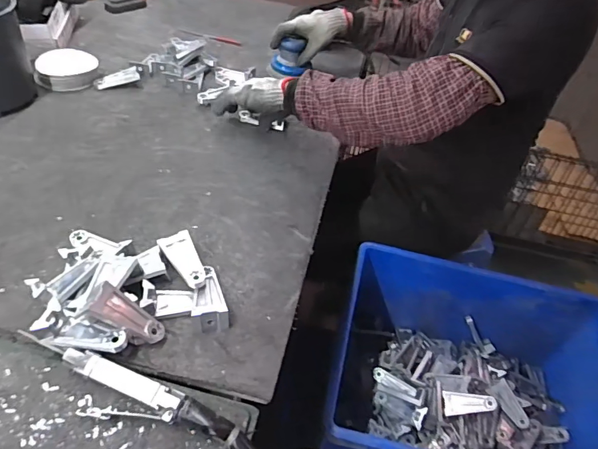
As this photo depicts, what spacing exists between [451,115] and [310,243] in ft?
0.916

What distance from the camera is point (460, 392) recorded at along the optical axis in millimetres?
845

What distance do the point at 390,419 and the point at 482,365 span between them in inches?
9.18

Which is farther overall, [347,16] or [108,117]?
[347,16]

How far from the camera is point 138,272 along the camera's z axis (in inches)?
22.41

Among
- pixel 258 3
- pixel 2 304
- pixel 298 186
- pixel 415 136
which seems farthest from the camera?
pixel 258 3

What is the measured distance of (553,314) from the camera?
0.919 metres

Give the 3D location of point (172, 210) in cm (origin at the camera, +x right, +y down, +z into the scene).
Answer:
(-20.1, -2.2, 70.2)

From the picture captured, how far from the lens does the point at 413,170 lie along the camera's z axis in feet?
3.122

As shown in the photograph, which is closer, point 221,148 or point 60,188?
point 60,188

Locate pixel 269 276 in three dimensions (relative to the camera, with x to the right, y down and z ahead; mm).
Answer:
(-42, 73, 629)

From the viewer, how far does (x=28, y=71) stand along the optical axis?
857 mm

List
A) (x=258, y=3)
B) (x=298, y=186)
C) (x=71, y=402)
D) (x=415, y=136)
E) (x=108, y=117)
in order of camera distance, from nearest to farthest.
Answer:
(x=71, y=402) < (x=415, y=136) < (x=298, y=186) < (x=108, y=117) < (x=258, y=3)

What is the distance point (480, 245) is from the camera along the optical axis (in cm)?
102.6

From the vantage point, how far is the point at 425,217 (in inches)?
36.87

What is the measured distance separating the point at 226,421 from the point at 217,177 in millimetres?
428

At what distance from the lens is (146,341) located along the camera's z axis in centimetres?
53.2

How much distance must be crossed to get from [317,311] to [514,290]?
53.0 cm

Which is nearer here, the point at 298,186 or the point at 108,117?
the point at 298,186

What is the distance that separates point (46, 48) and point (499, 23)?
0.896 metres

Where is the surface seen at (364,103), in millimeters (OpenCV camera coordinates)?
(99, -183, 670)

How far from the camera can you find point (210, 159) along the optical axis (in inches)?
31.91

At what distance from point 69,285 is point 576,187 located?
1.582 metres
